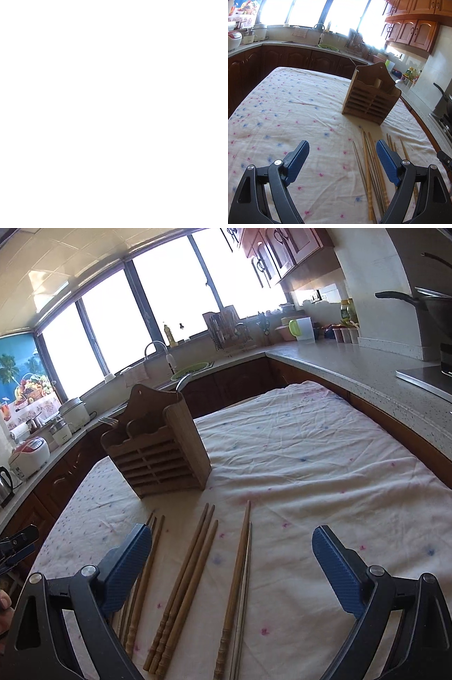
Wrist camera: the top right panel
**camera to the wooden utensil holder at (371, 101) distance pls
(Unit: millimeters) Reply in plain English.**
The depth of the wooden utensil holder at (371, 101) is 297 millimeters.

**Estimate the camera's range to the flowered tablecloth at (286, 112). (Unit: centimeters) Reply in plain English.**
The depth of the flowered tablecloth at (286, 112) is 26 centimeters.

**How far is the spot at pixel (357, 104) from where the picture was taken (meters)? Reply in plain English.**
The estimated depth of the spot at pixel (357, 104) from the camera is 0.31 meters.

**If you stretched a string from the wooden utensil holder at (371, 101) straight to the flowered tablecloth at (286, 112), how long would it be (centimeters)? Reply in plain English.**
A straight line from the wooden utensil holder at (371, 101) to the flowered tablecloth at (286, 112) would be 24 centimeters long.

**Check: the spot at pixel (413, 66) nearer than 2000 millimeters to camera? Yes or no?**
yes

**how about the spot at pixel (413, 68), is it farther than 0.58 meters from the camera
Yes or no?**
yes

